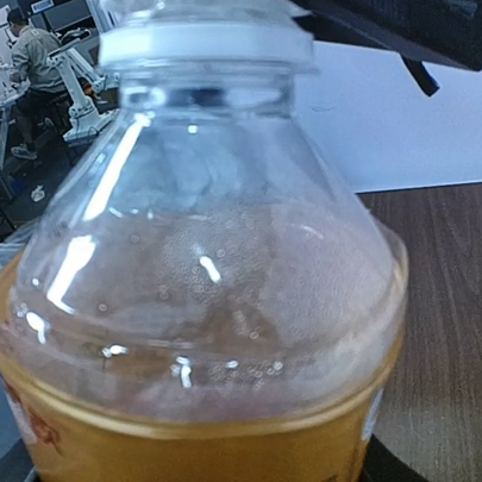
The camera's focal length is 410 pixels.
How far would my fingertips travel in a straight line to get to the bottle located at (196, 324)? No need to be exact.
6 centimetres
